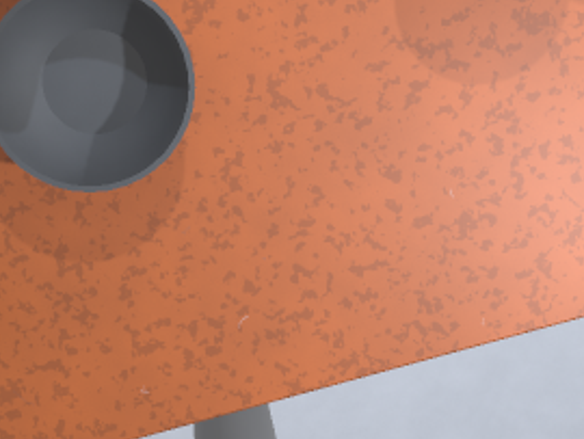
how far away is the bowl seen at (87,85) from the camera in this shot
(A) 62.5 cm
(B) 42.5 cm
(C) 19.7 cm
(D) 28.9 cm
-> B
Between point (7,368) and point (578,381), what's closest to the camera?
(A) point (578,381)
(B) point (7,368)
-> B
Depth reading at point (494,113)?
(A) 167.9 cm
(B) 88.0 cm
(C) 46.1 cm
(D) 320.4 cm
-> C
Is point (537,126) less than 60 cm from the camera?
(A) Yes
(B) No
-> A
